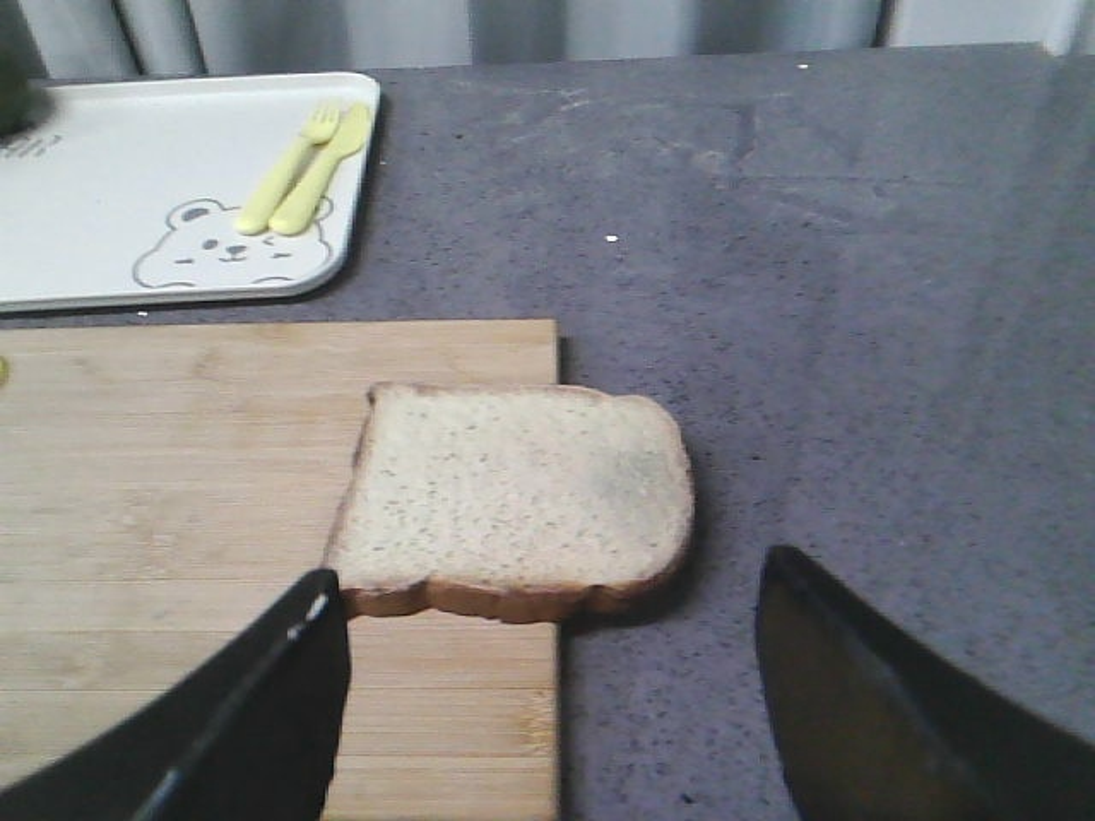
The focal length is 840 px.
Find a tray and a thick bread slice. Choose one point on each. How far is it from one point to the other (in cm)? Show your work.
Tray: at (134, 175), depth: about 56.8 cm
Thick bread slice: at (500, 503), depth: about 32.2 cm
Offset across the image: about 31.8 cm
Depth offset = 56.8 - 32.2 = 24.6 cm
Distance = sqrt(offset across the image^2 + depth offset^2) = sqrt(31.8^2 + 24.6^2) = 40.2 cm
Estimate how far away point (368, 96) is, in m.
0.622
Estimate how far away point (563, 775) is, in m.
0.281
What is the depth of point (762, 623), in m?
0.112
